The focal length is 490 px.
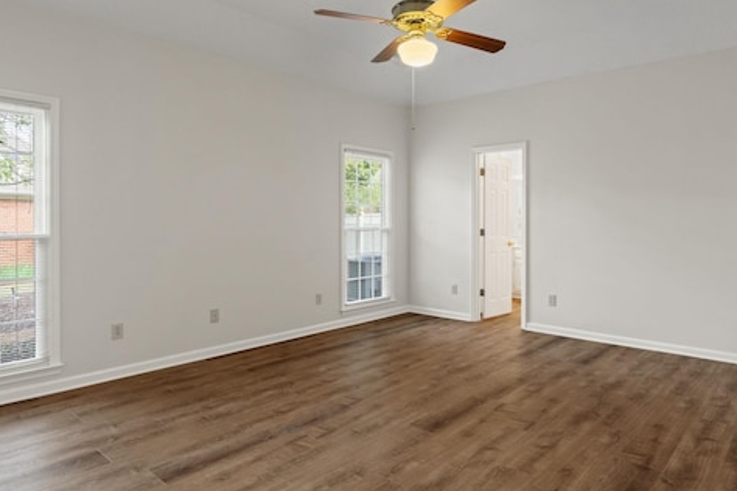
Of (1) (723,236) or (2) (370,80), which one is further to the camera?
(2) (370,80)

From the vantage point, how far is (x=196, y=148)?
179 inches

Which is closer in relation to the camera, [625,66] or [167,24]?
[167,24]

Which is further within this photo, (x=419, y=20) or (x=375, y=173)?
(x=375, y=173)

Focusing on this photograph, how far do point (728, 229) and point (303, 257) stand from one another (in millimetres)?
4200

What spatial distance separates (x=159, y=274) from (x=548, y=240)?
4115 mm

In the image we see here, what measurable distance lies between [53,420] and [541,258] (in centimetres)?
483

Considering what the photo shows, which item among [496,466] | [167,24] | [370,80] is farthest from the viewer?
[370,80]

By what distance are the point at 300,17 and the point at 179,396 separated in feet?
11.0

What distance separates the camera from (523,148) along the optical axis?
5.72m

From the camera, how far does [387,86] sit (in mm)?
6091

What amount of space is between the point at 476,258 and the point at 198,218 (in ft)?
11.4

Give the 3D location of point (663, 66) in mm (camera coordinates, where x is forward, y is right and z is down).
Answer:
(4727, 2892, -1762)

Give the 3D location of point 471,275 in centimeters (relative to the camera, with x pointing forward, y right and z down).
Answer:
(629, 134, 39)

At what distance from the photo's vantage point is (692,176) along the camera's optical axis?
15.1 feet

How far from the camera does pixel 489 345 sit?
16.8ft

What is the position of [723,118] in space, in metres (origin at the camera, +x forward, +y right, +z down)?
(4.41, 3.26, -1.16)

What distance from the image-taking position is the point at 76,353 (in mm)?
3867

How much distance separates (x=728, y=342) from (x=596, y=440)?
8.35 feet

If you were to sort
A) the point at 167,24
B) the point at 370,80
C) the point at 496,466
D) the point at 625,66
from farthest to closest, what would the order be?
the point at 370,80 → the point at 625,66 → the point at 167,24 → the point at 496,466

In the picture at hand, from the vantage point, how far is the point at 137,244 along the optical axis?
4203 mm

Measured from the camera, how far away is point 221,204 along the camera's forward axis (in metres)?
4.77

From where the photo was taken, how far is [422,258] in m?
6.80
